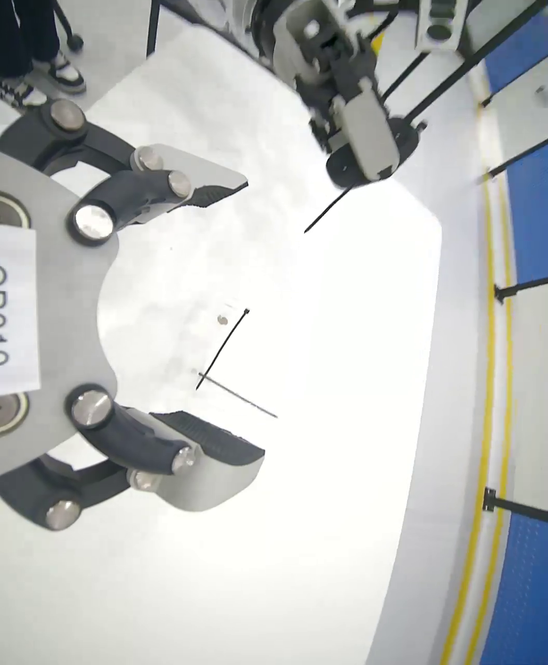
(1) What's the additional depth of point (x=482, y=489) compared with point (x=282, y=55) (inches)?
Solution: 51.1 inches
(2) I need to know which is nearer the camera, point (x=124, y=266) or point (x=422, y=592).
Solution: point (x=124, y=266)
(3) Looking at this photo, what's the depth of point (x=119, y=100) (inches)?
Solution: 10.5 inches
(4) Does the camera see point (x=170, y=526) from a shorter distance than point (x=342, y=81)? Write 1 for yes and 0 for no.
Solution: 0
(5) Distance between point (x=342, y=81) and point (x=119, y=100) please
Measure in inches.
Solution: 10.7 inches
